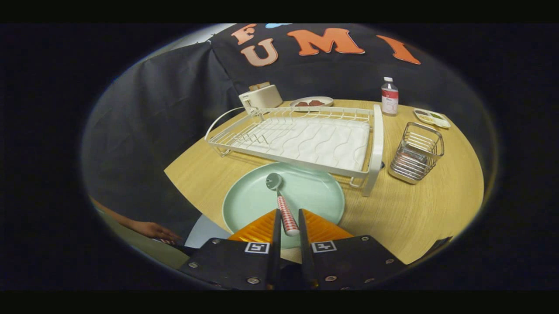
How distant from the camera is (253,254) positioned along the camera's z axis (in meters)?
0.061

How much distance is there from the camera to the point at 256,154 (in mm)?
286

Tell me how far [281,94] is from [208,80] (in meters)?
0.579

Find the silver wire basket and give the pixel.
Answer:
(417, 152)

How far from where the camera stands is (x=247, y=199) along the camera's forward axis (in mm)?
243

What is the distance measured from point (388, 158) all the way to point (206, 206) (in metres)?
0.391

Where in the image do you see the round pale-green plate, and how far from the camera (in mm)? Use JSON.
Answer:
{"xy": [262, 196], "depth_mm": 241}

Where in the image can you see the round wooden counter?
[415, 209]

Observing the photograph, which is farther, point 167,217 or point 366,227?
point 167,217

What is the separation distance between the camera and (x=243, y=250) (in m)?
0.063

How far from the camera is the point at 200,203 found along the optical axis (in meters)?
0.269

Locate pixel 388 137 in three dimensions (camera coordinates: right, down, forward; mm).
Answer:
(261, -73, 278)

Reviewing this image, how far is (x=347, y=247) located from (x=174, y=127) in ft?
3.490

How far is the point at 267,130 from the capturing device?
46.1 centimetres

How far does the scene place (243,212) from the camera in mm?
223

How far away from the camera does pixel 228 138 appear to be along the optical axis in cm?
48.7

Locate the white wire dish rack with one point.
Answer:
(301, 139)

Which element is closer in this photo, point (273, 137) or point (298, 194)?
point (298, 194)

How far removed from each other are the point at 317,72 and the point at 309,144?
0.518 metres

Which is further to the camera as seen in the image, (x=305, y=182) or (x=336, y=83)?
(x=336, y=83)

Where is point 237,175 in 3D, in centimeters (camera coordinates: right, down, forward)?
(-10.4, 3.4, 31.2)
